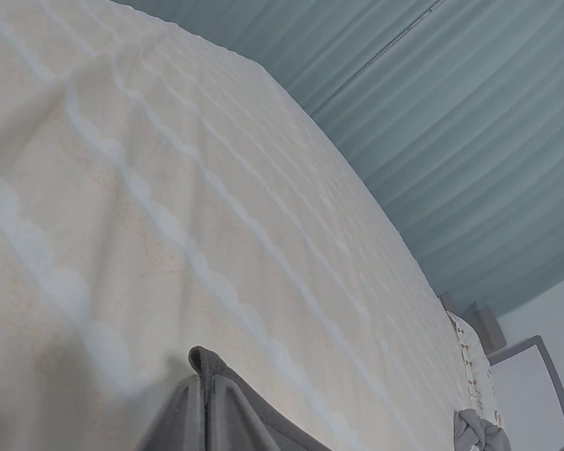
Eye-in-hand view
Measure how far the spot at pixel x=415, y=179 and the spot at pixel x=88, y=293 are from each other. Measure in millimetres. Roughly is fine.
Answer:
1526
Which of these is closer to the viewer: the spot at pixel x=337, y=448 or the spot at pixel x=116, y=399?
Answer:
spot at pixel x=116, y=399
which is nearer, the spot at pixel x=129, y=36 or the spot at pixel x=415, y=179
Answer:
spot at pixel x=129, y=36
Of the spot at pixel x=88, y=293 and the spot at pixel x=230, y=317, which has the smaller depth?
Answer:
spot at pixel x=88, y=293
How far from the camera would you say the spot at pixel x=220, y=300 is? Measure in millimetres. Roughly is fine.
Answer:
149
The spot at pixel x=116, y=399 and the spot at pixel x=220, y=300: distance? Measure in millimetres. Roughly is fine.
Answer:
82
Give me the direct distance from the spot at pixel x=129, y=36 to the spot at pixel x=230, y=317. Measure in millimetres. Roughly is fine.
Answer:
376
